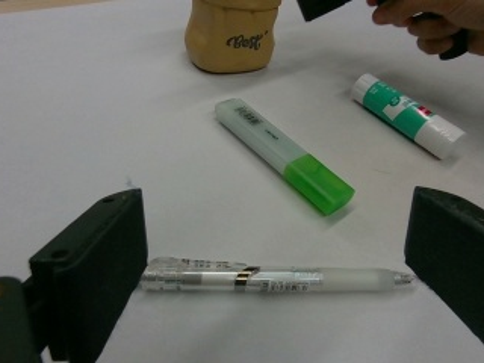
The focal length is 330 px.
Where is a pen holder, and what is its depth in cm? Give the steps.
Location: (230, 43)
Endpoints: (185, 37), (273, 37)
Span in the image = 273 - 185 = 88 px
True span ≈ 7.9 cm
Distance from the camera = focal length · true span / span in the image = 330 · 7.9 / 88 = 29.6 cm
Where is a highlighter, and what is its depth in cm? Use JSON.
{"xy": [312, 179], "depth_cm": 20.2}
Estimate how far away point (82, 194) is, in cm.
18.7
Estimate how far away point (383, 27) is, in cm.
46.4
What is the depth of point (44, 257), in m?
0.061
